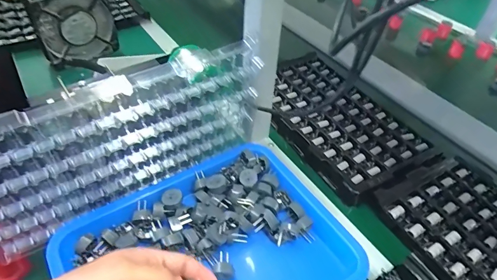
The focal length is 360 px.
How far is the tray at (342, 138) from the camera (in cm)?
67.3
